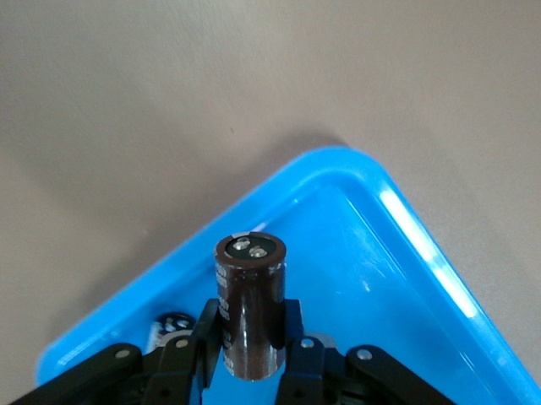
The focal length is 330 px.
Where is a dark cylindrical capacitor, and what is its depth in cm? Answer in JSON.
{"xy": [249, 308], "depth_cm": 13.2}
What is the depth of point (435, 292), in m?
0.196
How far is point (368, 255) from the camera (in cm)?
21.1
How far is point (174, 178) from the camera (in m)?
0.210
